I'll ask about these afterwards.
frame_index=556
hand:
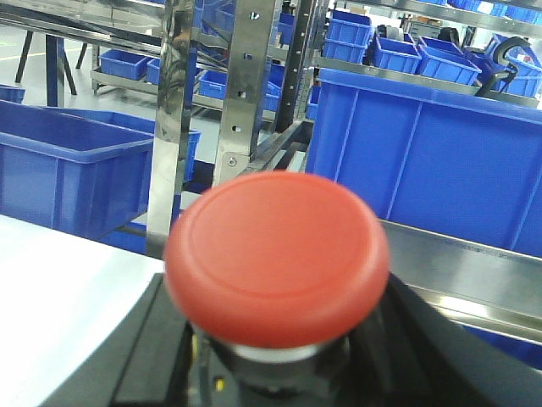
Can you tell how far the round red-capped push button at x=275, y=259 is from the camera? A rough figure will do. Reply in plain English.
Maybe 3 in.
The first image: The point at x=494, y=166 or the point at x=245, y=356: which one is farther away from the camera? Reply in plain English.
The point at x=494, y=166 sits farther back.
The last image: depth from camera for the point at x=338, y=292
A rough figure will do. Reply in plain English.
Maybe 3 in.
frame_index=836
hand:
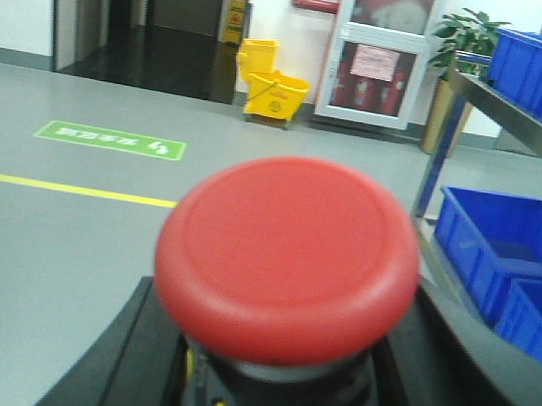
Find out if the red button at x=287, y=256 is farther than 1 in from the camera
Yes.
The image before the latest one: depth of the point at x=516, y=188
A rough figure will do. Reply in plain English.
Approximately 18 in.
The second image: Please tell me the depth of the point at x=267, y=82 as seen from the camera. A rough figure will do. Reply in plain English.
Close to 135 in.
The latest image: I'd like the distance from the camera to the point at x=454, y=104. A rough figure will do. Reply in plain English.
61 in, roughly.
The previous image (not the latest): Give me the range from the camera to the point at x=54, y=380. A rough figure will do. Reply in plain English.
Roughly 16 in.
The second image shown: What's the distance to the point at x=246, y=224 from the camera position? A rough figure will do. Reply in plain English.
Around 3 in.
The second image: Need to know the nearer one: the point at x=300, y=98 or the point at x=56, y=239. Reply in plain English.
The point at x=56, y=239, I think.
